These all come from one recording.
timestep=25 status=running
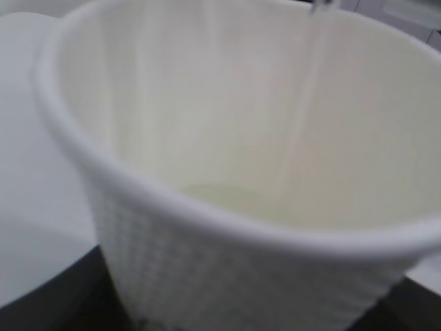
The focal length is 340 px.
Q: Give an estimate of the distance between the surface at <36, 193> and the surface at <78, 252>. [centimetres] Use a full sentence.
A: A straight line from the surface at <36, 193> to the surface at <78, 252> would be 6.3 centimetres long.
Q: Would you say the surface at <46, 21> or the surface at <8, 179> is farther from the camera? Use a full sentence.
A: Comparing the surface at <8, 179> and the surface at <46, 21>, the more distant object is the surface at <46, 21>.
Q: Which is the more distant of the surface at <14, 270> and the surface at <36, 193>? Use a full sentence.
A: Measured from the camera, the farther of the surface at <14, 270> and the surface at <36, 193> is the surface at <36, 193>.
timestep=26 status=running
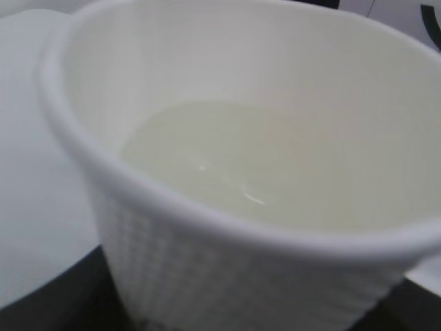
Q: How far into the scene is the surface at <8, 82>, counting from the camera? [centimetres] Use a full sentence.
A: Relative to the camera, the surface at <8, 82> sits at a depth of 35.2 centimetres.
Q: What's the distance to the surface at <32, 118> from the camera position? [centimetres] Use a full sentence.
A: The distance between the camera and the surface at <32, 118> comes out to 31.4 centimetres.
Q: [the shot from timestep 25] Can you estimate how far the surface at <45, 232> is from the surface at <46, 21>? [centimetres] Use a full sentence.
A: A string stretched from the surface at <46, 21> to the surface at <45, 232> would measure 41.3 centimetres.
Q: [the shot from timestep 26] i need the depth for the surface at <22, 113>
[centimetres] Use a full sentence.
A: The surface at <22, 113> lies at roughly 31.6 centimetres from the camera.
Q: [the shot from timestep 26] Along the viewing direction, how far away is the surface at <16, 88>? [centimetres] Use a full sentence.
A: The picture puts the surface at <16, 88> at a depth of 35.0 centimetres.
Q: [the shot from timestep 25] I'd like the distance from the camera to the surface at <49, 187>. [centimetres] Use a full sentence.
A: The distance between the lens and the surface at <49, 187> is 25.5 centimetres.
